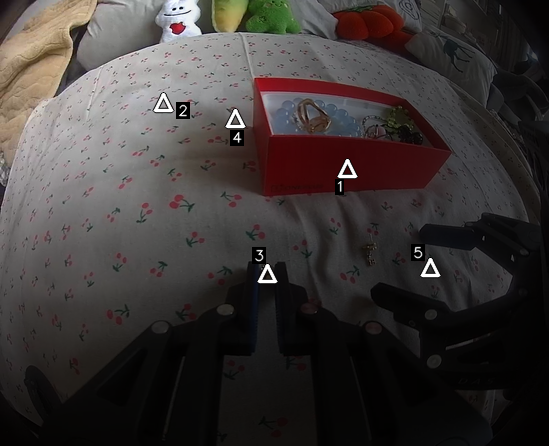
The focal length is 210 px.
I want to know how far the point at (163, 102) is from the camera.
21.5 centimetres
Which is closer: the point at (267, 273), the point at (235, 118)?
the point at (267, 273)
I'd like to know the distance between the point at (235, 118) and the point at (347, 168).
12.6 centimetres
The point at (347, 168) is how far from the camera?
14.1 centimetres
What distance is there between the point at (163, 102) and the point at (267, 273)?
23.9 centimetres
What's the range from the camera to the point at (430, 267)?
12.9 centimetres
